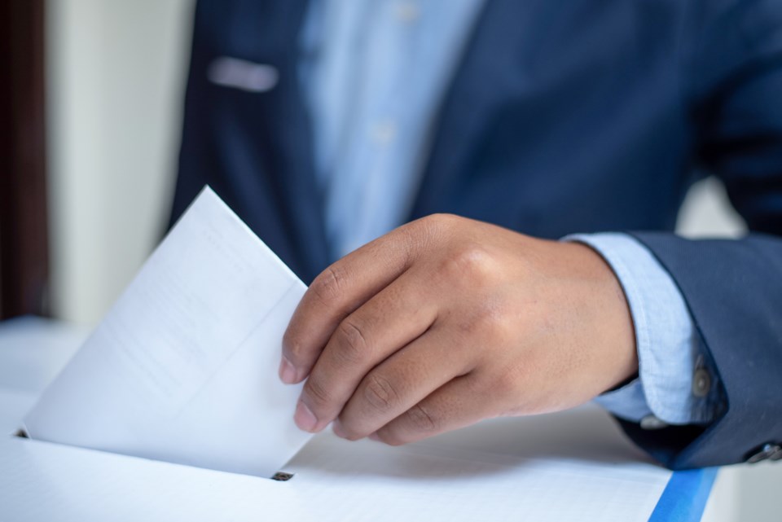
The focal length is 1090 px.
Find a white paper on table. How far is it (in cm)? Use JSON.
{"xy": [188, 356], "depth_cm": 41.9}
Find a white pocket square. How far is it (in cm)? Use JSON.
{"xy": [242, 74], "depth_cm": 74.0}
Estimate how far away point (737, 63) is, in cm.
61.5
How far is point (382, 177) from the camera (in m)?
0.728
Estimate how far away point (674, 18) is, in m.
0.624
